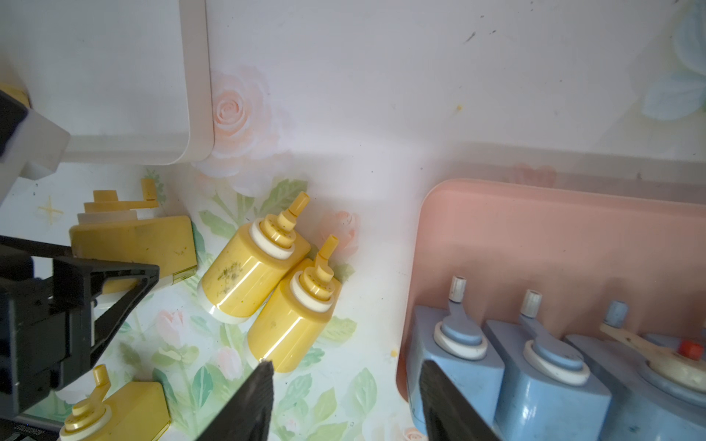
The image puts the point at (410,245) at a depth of 23 cm.
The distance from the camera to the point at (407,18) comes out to 21 cm.
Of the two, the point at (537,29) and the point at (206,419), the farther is the point at (206,419).
